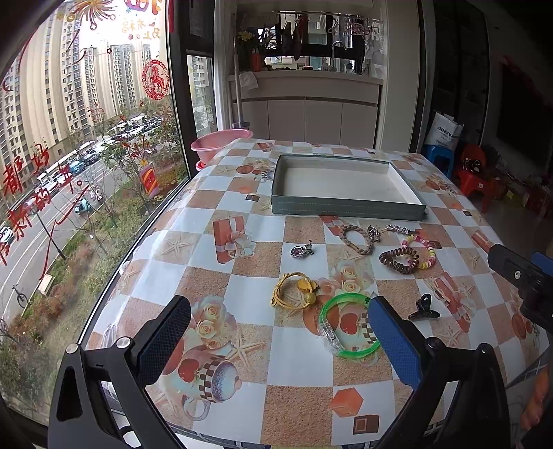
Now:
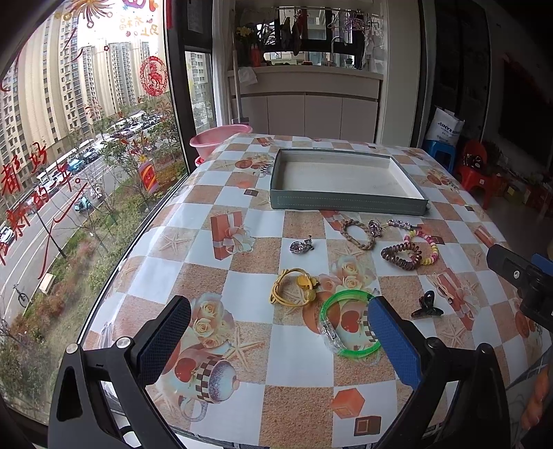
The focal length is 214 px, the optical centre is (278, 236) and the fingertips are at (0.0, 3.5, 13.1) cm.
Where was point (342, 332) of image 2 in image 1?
[341, 333]
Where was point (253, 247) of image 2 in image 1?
[255, 251]
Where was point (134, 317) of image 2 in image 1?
[137, 319]
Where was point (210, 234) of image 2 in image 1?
[212, 239]
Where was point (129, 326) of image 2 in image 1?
[132, 328]
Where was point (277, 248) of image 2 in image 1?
[277, 253]
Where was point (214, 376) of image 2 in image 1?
[217, 377]
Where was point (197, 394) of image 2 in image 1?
[200, 394]
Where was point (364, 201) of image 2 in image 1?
[363, 207]
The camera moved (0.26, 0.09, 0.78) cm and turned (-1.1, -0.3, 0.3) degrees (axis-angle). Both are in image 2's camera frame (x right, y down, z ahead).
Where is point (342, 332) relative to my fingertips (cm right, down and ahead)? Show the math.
In image 1: (341, 333)
Lens distortion: too large to triangulate
Estimated depth ~ 20.0 cm
Right of the camera ~ 6.7 cm
Down from the camera ~ 10.0 cm
Offset = (right, down, depth) - fingertips = (6.7, 10.0, 20.0) - (0.0, 3.5, 13.1) = (6.7, 6.5, 6.9) cm
Between the fingers? no
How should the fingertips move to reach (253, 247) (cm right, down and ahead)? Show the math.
In image 1: (255, 251)
Lens distortion: small
Corrected for the turn = (255, 251) rotated by (1.1, 0.3, -0.3) degrees = (256, 247)
Parallax in x = 256 - 253 = 3 px, too small to triangulate
Estimated depth ~ 29.7 cm
Right of the camera = (x - centre x) * depth / focal length = (253 - 278) * 29.7 / 214 = -3.5 cm
Down from the camera = (y - centre y) * depth / focal length = (247 - 236) * 29.7 / 214 = 1.5 cm
Offset = (right, down, depth) - fingertips = (-3.5, 1.5, 29.7) - (0.0, 3.5, 13.1) = (-3.5, -2.0, 16.6) cm
Between the fingers? no
